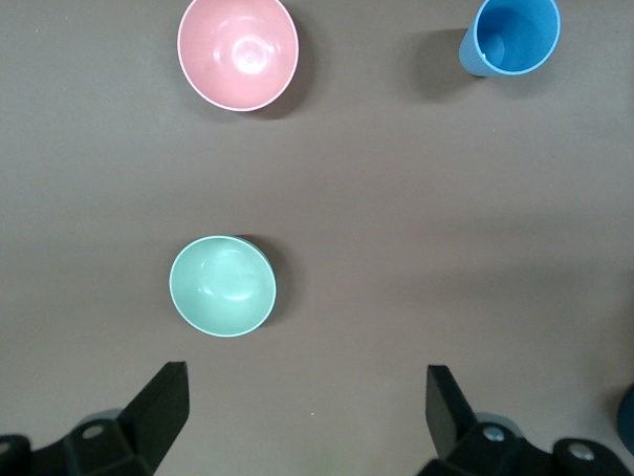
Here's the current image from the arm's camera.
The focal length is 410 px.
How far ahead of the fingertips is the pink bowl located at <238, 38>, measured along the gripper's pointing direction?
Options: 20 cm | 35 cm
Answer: 35 cm
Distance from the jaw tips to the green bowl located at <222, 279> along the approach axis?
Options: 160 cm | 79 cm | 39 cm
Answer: 39 cm
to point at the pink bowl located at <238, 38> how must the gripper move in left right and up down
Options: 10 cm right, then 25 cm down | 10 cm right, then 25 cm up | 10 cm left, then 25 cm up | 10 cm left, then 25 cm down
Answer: 10 cm left, then 25 cm up
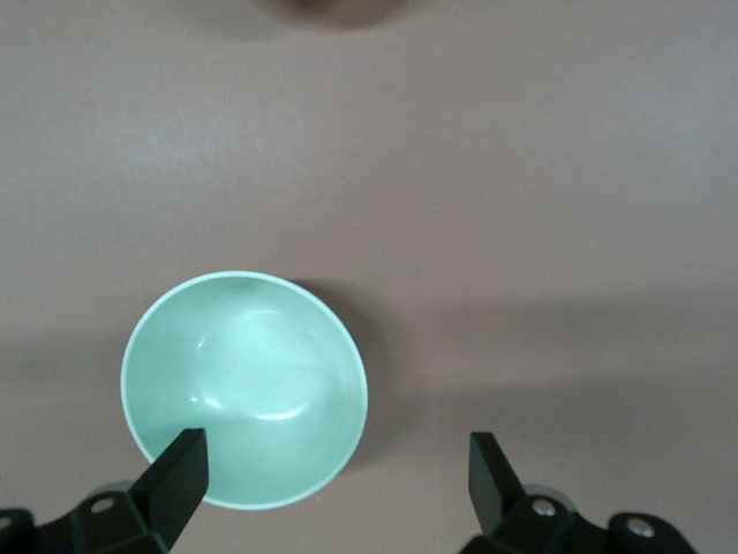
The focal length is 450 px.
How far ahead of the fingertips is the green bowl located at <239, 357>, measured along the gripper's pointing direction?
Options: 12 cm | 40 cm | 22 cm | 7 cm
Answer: 12 cm
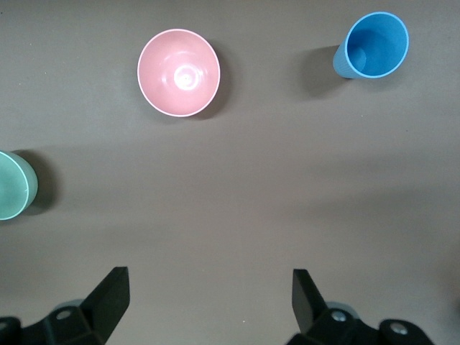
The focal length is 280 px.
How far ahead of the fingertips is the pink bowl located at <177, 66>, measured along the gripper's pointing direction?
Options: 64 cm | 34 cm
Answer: 34 cm
